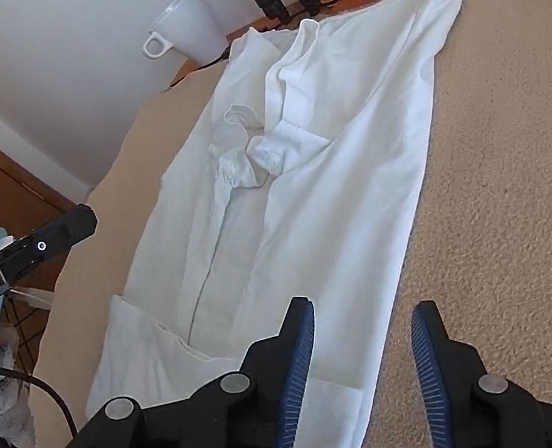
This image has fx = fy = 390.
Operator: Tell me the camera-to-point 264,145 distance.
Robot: Approximately 0.234 meters.
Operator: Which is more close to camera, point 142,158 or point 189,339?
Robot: Point 189,339.
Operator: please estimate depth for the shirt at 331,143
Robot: Approximately 0.223 meters.
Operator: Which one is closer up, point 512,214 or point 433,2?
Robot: Point 512,214.
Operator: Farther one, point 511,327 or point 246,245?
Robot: Point 246,245.
